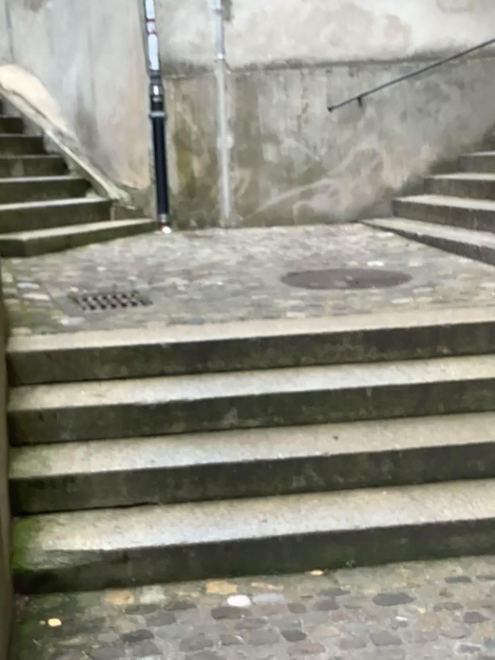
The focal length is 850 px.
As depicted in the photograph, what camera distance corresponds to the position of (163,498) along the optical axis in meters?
2.96

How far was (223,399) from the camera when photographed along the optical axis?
132 inches

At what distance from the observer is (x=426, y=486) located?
308cm

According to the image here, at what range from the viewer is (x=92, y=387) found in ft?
11.0

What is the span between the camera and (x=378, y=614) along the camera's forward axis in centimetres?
254

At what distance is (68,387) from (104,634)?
3.85 feet

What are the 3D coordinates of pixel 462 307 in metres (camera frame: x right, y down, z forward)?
(0.98, -0.10, 3.97)

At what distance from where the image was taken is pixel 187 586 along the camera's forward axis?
2.70 meters

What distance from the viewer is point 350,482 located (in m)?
3.07

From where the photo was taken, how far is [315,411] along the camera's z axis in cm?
336

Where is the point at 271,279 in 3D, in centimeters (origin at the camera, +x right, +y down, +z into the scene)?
(13, -26, 456)

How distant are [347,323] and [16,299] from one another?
1692 millimetres

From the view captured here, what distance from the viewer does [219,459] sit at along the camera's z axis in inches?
123

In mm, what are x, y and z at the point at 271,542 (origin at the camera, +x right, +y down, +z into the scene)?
(80, 712, 2837)

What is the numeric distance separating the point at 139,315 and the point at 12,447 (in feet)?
3.49
